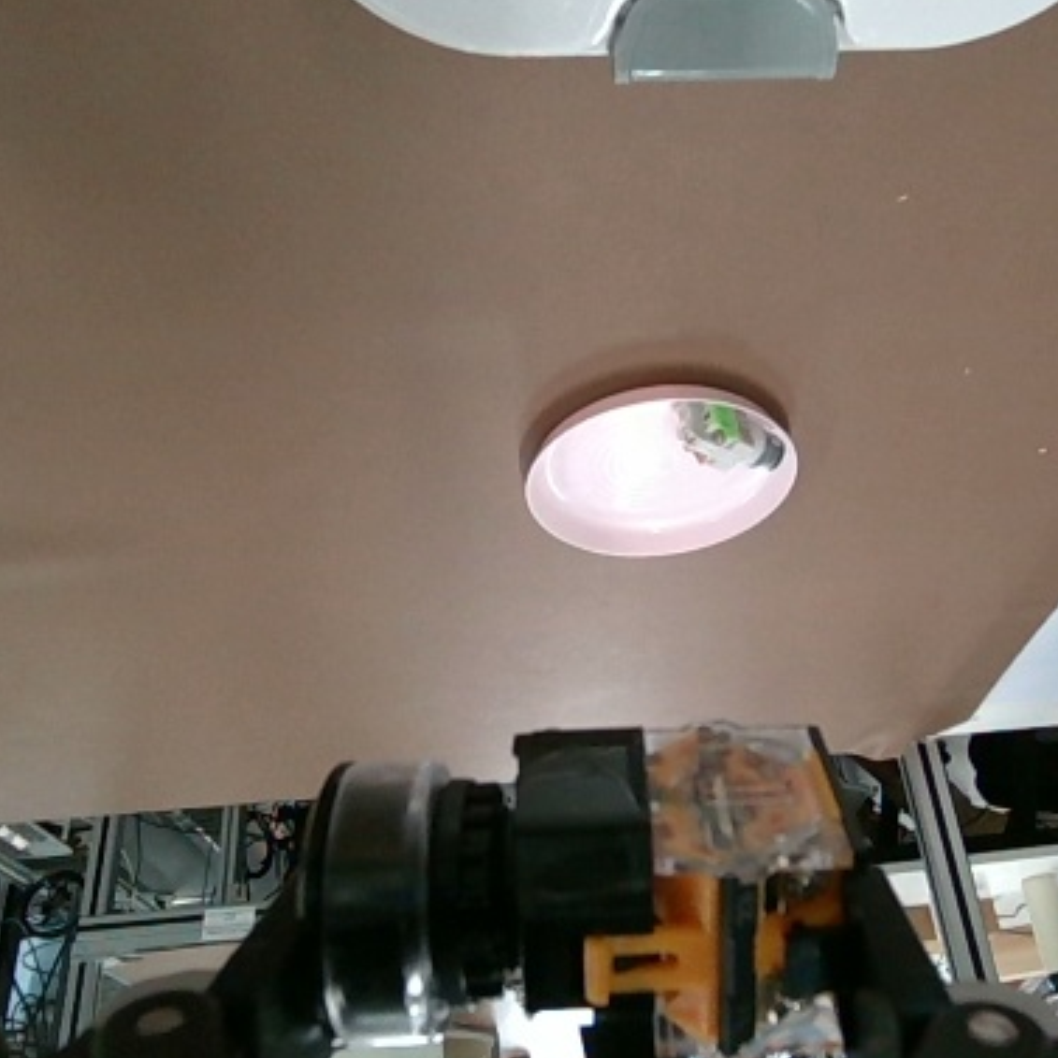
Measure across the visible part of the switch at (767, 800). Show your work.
Actual size ≈ 2.4 cm
Edges: (652, 810), (834, 795)
Size in the image = √((834 − 652)² + (810 − 795)²) = 183 px
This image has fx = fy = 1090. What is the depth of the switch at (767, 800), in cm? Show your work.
Distance = focal length × actual size / size in the image = 1090 × 2.4 / 183 = 14.3 cm
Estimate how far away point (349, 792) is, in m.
0.132
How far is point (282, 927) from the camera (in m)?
0.134
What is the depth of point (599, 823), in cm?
12.9
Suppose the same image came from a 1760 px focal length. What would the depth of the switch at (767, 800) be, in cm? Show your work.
Distance = focal length × actual size / size in the image = 1760 × 2.4 / 183 = 23.1 cm
